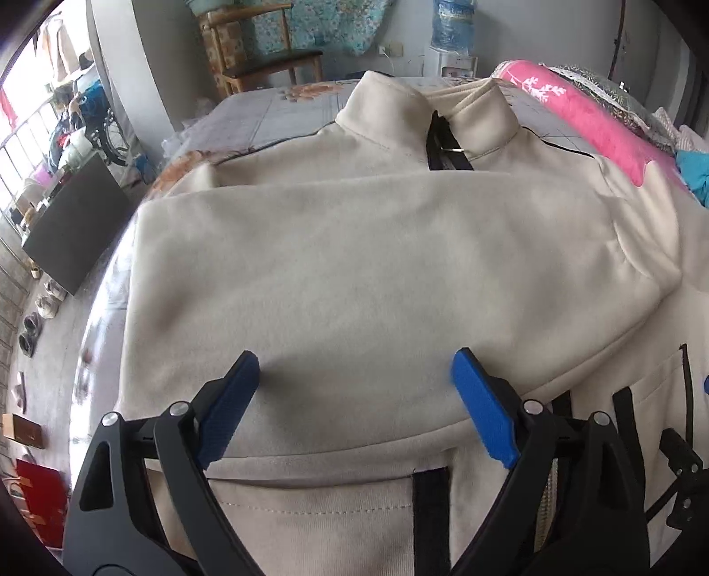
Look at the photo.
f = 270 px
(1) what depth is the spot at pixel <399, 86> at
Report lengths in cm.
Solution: 17.8 cm.
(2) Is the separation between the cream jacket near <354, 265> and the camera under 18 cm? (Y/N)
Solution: Y
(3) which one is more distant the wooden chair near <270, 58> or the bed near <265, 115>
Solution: Farther: the wooden chair
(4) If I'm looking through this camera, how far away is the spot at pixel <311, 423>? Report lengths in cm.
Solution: Roughly 10.0 cm.
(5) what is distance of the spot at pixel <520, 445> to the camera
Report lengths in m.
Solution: 0.056 m.
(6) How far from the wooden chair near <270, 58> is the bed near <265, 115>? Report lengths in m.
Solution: Around 1.041 m, point to point.
